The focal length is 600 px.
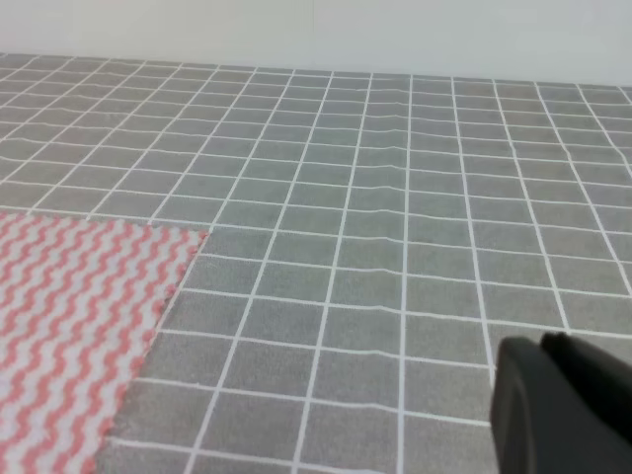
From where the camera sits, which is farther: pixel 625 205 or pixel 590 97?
pixel 590 97

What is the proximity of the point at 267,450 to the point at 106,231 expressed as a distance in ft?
0.73

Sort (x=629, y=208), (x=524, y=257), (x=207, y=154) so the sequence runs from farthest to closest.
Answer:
(x=207, y=154), (x=629, y=208), (x=524, y=257)

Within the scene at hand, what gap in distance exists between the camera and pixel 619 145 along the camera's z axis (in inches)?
21.54

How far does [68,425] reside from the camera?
28.6 centimetres

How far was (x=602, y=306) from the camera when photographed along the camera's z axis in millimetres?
360

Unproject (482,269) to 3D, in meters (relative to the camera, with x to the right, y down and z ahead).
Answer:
(0.115, 0.010, 0.391)

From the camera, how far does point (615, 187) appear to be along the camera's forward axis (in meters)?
0.48

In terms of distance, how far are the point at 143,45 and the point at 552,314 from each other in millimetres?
595

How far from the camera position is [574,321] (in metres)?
0.35

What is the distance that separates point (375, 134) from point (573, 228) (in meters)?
0.21

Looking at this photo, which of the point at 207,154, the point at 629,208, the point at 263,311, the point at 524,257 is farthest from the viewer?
the point at 207,154

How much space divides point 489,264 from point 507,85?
14.16 inches

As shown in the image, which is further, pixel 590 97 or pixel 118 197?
pixel 590 97

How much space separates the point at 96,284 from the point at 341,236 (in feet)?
0.54

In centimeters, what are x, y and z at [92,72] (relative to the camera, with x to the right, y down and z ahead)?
(-25.1, -21.4, 71.5)

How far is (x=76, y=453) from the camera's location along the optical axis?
273 mm

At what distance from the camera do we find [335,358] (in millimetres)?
322

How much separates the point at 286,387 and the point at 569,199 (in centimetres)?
28.8

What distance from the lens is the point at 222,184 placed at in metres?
0.49

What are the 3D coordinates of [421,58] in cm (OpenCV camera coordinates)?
(13.4, -22.6, 70.0)

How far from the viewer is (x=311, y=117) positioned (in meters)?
0.60

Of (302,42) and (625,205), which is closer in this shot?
(625,205)
